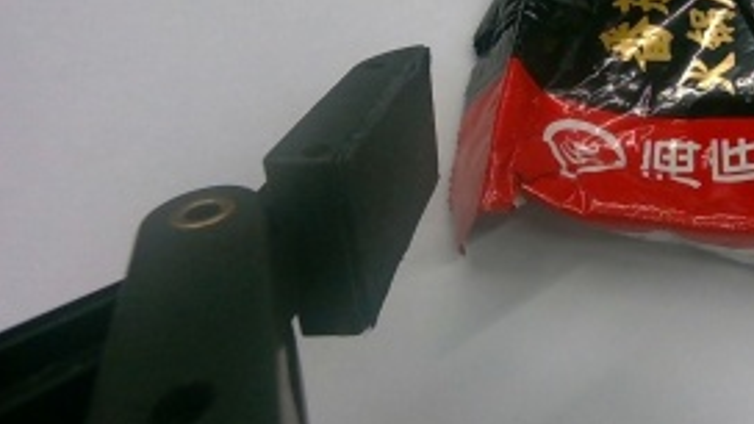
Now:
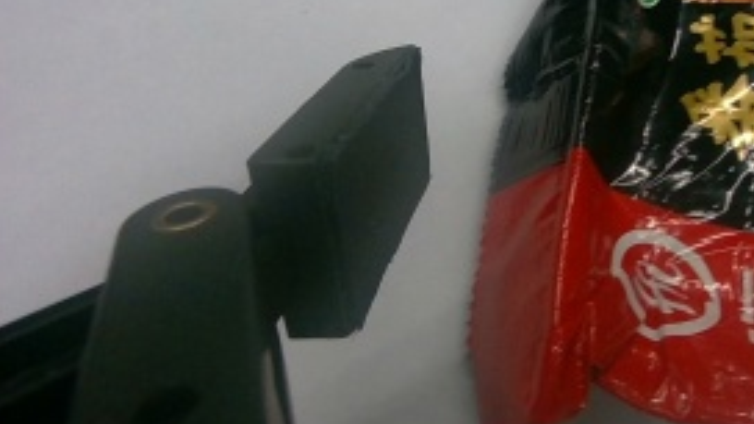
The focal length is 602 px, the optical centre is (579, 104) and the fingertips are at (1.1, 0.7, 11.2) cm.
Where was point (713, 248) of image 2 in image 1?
[621, 127]
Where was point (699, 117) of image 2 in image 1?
[611, 45]
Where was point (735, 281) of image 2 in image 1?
[637, 146]
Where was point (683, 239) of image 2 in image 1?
[597, 123]
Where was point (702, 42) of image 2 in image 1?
[618, 0]
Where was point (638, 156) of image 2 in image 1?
[566, 74]
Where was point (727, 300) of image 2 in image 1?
[630, 157]
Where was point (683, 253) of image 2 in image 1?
[598, 132]
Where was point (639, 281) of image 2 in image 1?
[565, 149]
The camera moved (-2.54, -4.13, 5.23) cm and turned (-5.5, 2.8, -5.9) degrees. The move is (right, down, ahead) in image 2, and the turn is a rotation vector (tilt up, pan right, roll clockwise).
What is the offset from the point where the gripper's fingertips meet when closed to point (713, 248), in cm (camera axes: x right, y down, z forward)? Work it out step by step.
Same point in image 1: (621, 127)
Lens distortion: small
With the camera's turn undone = (621, 127) rotated by (5.5, -2.8, 5.9) degrees = (592, 72)
Shift in y = 72 - 248 = -176 px
Pixels from centre = 72 - 104 = -32 px
Depth = (focal length * move down - pixels from centre * move ahead) / shift = (602 * (-4.13) - (-32) * 5.23) / (-176) = (-2486.26 - (-167.36)) / (-176) = -2318.9 / (-176) = 13.2 cm
Right of the camera = (x - centre x) * depth / focal length = (713 - 579) * 13.2 / 602 = 2.9 cm
Down from the camera = (y - centre y) * depth / focal length = (248 - 104) * 13.2 / 602 = 3.2 cm
Offset = (right, down, depth) - fingertips = (2.9, 3.2, 13.2) - (1.1, 0.7, 11.2) = (1.8, 2.5, 2.0) cm
Is that point where the fingertips would close? no
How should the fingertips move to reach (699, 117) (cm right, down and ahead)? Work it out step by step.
Same point in image 1: (611, 45)
Lens distortion: small
With the camera's turn undone = (611, 45) rotated by (5.5, -2.8, 5.9) degrees = (591, -12)
Shift in y = -12 - 117 = -129 px
Pixels from centre = -12 - 104 = -116 px
Depth = (focal length * move down - pixels from centre * move ahead) / shift = (602 * (-4.13) - (-116) * 5.23) / (-129) = (-2486.26 - (-606.68)) / (-129) = -1879.58 / (-129) = 14.6 cm
Right of the camera = (x - centre x) * depth / focal length = (699 - 579) * 14.6 / 602 = 2.9 cm
Down from the camera = (y - centre y) * depth / focal length = (117 - 104) * 14.6 / 602 = 0.3 cm
Offset = (right, down, depth) - fingertips = (2.9, 0.3, 14.6) - (1.1, 0.7, 11.2) = (1.8, -0.4, 3.4) cm
Is that point where the fingertips would close? no
